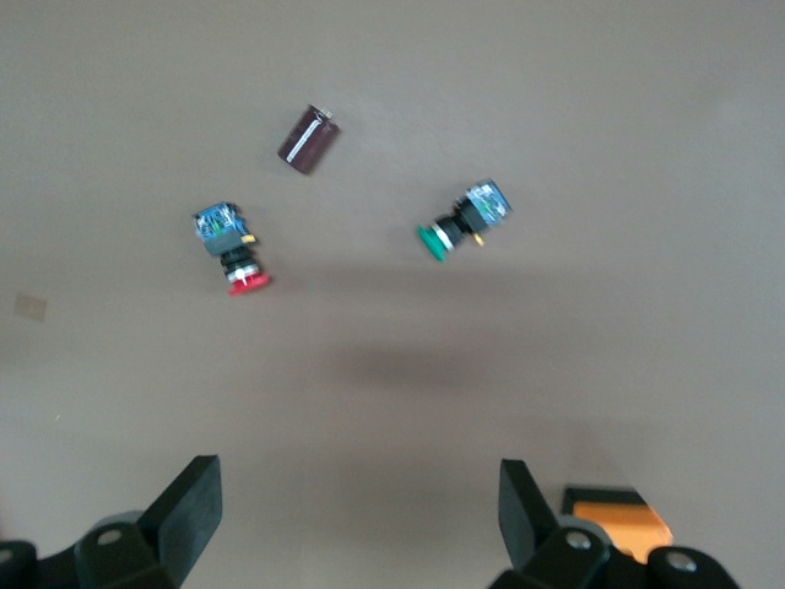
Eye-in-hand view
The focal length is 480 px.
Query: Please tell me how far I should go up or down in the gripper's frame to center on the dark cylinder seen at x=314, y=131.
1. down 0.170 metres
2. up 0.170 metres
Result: 2
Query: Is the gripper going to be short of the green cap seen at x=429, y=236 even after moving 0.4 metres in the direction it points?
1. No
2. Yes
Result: 1
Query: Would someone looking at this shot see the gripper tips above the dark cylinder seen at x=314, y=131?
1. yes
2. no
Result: 2
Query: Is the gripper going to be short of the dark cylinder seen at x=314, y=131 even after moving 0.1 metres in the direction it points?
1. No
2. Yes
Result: 2
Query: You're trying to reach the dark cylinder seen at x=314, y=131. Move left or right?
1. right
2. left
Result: 2
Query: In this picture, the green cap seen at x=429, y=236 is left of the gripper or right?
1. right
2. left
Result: 1
